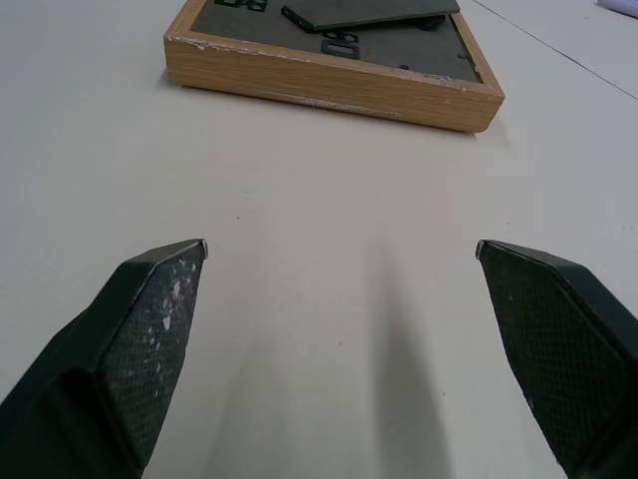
[INFO] distance from camera to pixel <581, 74>: 283 mm.
[INFO] farther one between pixel <325, 235> and pixel <292, 418>: Pixel <325, 235>.
[INFO] estimated depth of pixel <277, 269>: 137 mm.
[INFO] pixel <246, 229> distance from lens: 145 mm.
